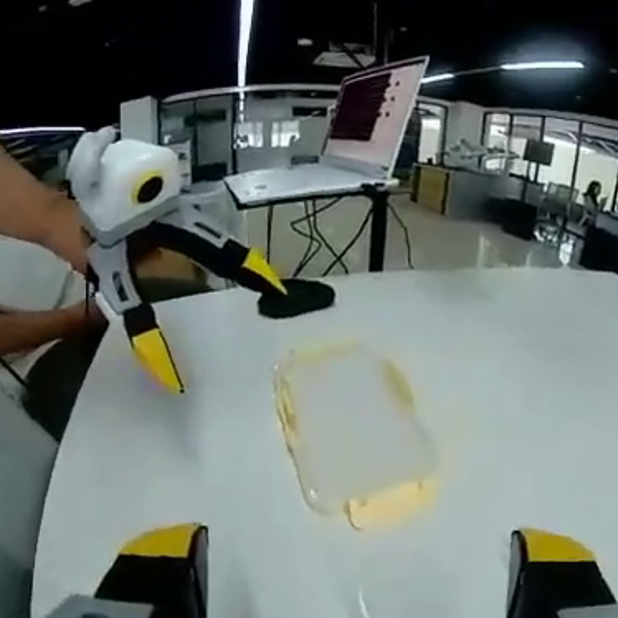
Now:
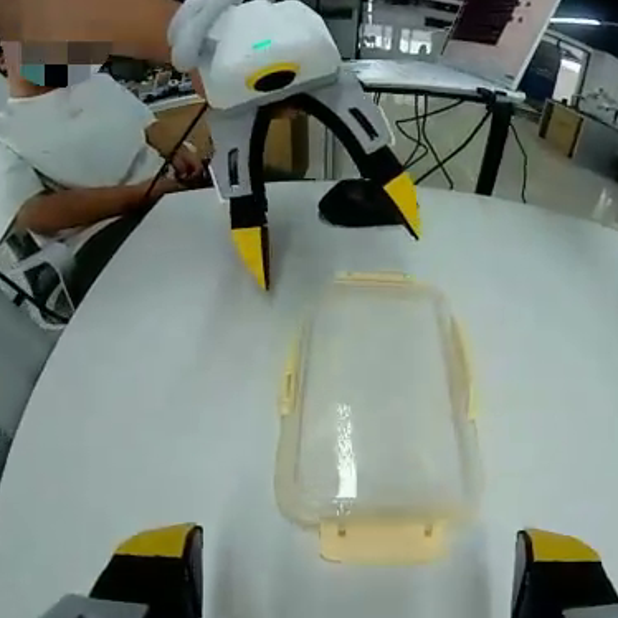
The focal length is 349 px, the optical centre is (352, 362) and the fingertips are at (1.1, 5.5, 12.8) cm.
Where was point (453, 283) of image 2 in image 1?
[378, 339]
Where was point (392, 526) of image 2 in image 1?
[393, 489]
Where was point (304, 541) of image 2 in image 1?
[335, 521]
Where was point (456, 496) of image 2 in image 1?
[428, 465]
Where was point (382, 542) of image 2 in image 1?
[392, 502]
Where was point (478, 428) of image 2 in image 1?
[429, 427]
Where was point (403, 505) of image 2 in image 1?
[393, 480]
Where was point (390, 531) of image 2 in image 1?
[394, 492]
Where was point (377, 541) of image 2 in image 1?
[389, 502]
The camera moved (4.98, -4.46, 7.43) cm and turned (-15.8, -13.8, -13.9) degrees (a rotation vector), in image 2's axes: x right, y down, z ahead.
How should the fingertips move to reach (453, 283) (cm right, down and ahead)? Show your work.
In image 1: (378, 339)
Lens distortion: too large to triangulate
Estimated depth ≈ 28.4 cm
Right of the camera ≈ 8.7 cm
Down from the camera ≈ -6.8 cm
Offset = (right, down, depth) - fingertips = (8.7, -6.8, 28.4) - (1.1, 5.5, 12.8) = (7.6, -12.3, 15.6) cm
Between the fingers? no
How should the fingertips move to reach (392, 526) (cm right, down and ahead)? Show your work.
In image 1: (393, 489)
Lens distortion: large, but it mostly cancels out here
Corrected for the turn = (393, 489) rotated by (15.8, 13.8, 13.9) degrees = (456, 408)
Parallax in y = 408 - 526 = -118 px
Pixels from centre = 408 - 362 = 46 px
Depth = (focal length · move down - pixels from centre · move ahead) / parallax = (349 · (-4.46) - 46 · 7.43) / (-118) = (-1556.54 - 341.78) / (-118) = -1898.32 / (-118) = 16.1 cm
Right of the camera ≈ 2.0 cm
Down from the camera ≈ 8.2 cm
Offset = (right, down, depth) - fingertips = (2.0, 8.2, 16.1) - (1.1, 5.5, 12.8) = (0.9, 2.7, 3.3) cm
Between the fingers? no
